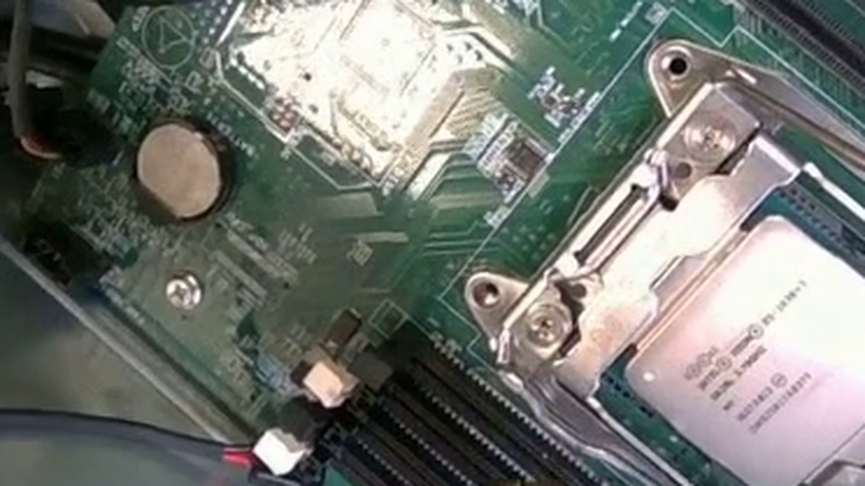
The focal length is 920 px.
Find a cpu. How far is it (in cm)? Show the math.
Position in the image: (791, 354)
Endpoints: (700, 450), (860, 274)
Size in the image = sqrt((860 - 700)^2 + (450 - 274)^2) = 238 px
Actual size ≈ 4.3 cm
Depth = focal length * actual size / size in the image = 920 * 4.3 / 238 = 16.6 cm
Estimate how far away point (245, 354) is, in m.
0.20
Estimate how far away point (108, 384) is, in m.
0.20
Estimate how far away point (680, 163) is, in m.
0.16
